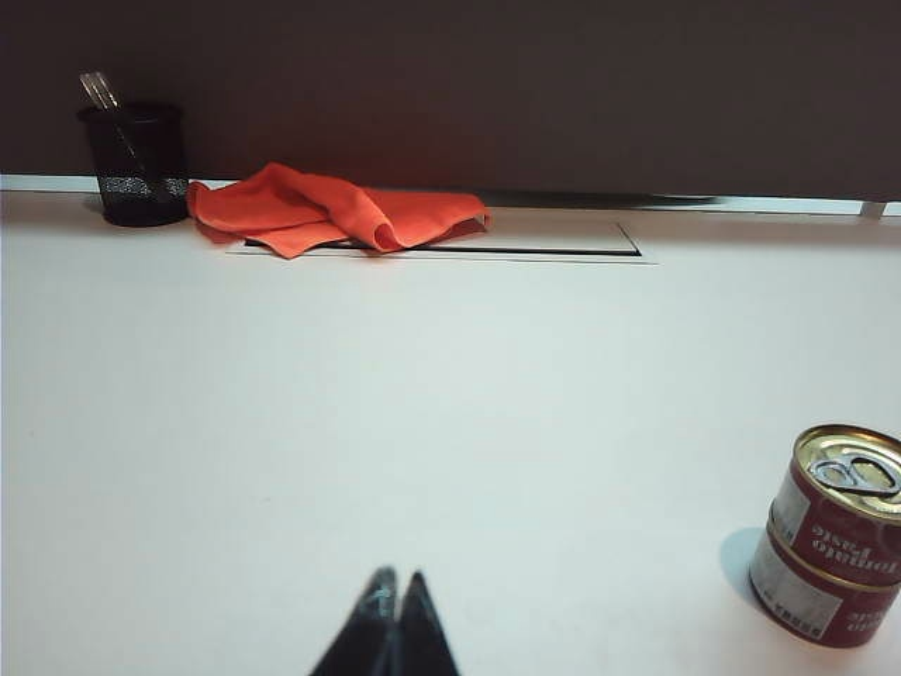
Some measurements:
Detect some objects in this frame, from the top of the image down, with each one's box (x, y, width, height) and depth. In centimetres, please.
- black mesh pen holder: [77, 103, 110, 124], 59.5 cm
- red cloth: [187, 163, 302, 95], 65.6 cm
- tomato paste can: [771, 425, 130, 161], 23.4 cm
- tomato paste can: [749, 518, 152, 130], 25.2 cm

